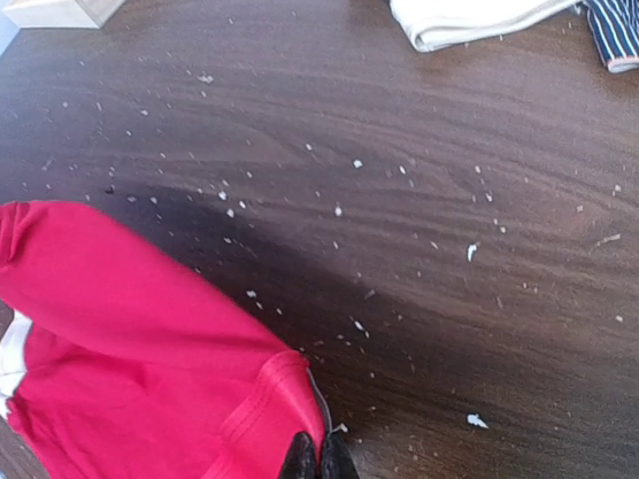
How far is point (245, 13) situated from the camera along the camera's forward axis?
25.2cm

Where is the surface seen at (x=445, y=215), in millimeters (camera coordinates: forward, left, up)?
(162, -54, 10)

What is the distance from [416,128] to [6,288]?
0.736ft

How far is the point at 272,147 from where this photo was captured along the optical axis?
0.199m

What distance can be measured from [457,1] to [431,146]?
0.298 feet

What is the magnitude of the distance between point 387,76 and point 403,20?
3.5 centimetres

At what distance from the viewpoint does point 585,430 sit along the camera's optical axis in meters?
0.116

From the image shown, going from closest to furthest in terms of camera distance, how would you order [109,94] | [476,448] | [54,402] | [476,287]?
[476,448] → [476,287] → [54,402] → [109,94]

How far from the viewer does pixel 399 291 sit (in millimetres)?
157

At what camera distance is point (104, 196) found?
0.740 ft

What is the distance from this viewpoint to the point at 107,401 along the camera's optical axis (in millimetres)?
166

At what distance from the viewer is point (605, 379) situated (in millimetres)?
120

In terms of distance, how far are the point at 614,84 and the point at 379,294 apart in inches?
6.76

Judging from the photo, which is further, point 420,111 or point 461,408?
point 420,111

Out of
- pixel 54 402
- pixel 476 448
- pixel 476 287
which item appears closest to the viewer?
pixel 476 448

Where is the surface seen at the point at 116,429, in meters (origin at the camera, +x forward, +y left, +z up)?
(0.160, 0.101, -0.095)

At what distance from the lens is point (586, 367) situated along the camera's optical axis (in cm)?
12.4

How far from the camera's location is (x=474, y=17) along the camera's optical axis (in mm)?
175

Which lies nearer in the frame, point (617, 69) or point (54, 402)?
point (617, 69)

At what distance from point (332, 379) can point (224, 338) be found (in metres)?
0.050

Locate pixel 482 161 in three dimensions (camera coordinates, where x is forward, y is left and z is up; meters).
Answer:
(0.165, -0.074, 0.036)

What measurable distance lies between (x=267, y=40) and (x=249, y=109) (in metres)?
0.060

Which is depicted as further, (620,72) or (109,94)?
(109,94)
